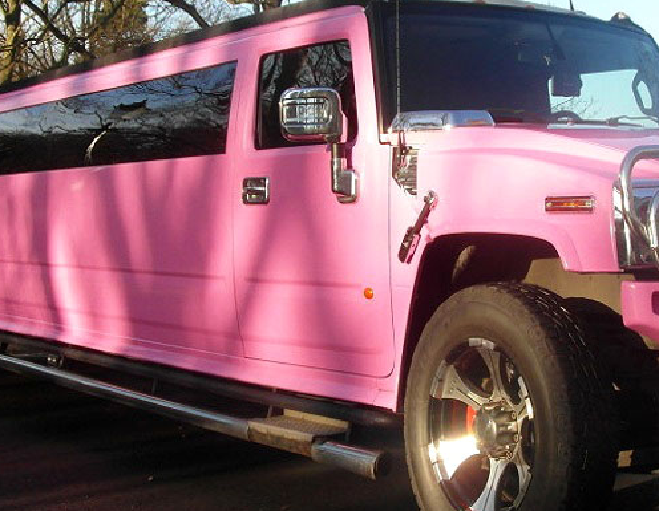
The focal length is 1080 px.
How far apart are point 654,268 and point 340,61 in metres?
1.83

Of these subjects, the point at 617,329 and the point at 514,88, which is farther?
the point at 514,88

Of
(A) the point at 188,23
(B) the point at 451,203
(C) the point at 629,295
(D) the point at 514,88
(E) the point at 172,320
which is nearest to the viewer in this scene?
(C) the point at 629,295

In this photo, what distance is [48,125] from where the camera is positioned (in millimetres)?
7020

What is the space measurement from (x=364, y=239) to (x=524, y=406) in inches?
40.4

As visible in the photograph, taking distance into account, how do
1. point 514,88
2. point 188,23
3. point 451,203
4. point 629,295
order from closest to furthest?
point 629,295 → point 451,203 → point 514,88 → point 188,23

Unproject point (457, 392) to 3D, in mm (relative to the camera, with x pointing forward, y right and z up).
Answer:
(3850, 458, -488)

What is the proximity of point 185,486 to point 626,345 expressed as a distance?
2.46m

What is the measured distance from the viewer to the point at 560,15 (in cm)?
509

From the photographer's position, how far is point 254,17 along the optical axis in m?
5.17

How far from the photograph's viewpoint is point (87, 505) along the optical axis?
5015 millimetres

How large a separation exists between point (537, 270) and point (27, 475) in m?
2.95

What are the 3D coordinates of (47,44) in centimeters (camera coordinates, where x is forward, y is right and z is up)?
(2401, -604, 455)

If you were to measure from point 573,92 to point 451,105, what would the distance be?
2.31 ft

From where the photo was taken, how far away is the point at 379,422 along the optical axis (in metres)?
4.32

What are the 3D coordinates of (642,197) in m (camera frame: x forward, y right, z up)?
(3.23, 0.95, 0.18)

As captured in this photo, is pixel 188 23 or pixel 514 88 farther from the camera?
pixel 188 23

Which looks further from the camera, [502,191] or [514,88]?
[514,88]

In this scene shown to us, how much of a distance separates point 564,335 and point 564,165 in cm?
55

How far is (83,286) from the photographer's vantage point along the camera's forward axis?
654 cm

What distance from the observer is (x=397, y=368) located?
4.22 m

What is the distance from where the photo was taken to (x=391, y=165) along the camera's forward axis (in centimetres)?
418

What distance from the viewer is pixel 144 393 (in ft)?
19.1
